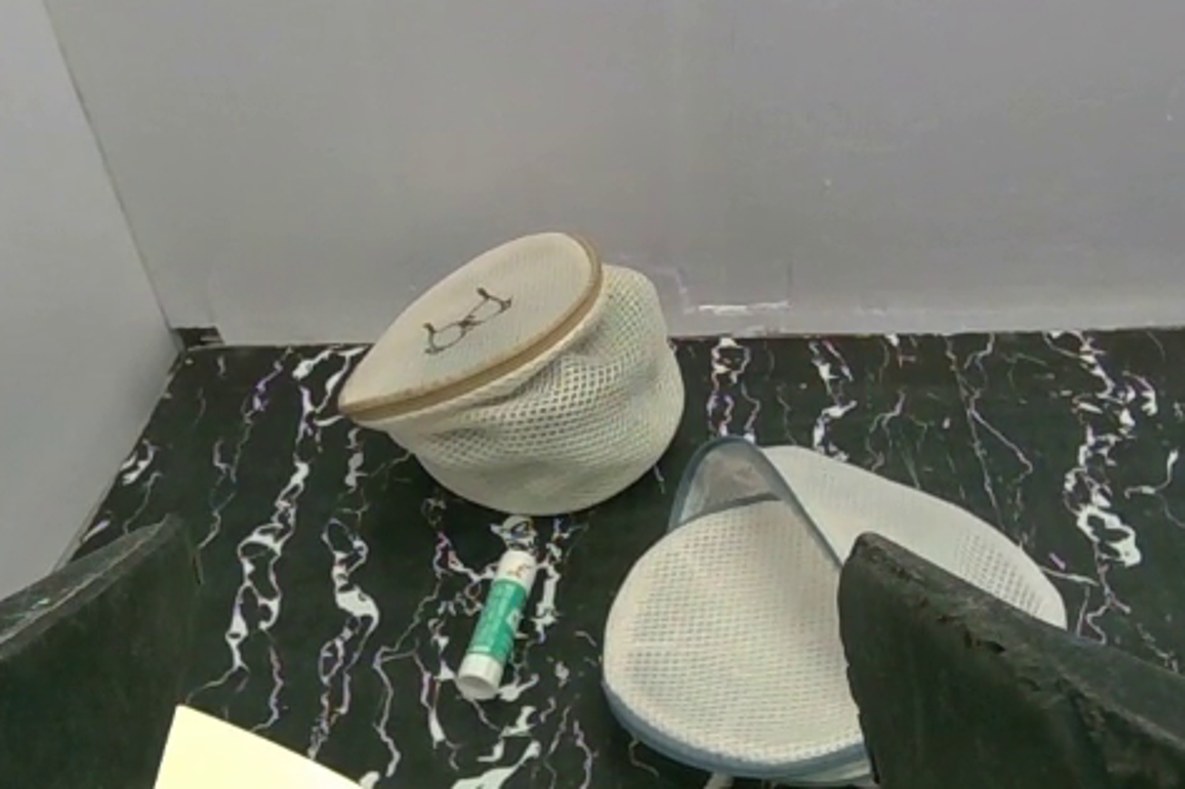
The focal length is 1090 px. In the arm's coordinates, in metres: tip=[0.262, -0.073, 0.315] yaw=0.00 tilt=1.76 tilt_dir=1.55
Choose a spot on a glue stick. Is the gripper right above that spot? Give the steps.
Glue stick: pixel (489, 644)
Where the gripper would land: below the picture
Offset right in the picture ≈ -0.048 m
Offset up in the picture ≈ 0.229 m
Picture right, in the arm's axes = (cos(yaw), sin(yaw)) = (cos(0.00), sin(0.00)) = (1.000, 0.000)
Picture up, in the arm's axes = (-sin(yaw), cos(yaw)) = (0.000, 1.000)
Move = offset right · picture right + offset up · picture up = -0.048 · (1.000, 0.000) + 0.229 · (0.000, 1.000) = (-0.048, 0.229) m
Target = tip + move = (0.262, -0.073) + (-0.048, 0.229) = (0.214, 0.156) m
Length of the move = √((-0.048)² + 0.229²) = 0.234 m
Lined up (within 0.02 m)? 0.234 ≥ 0.02, so no
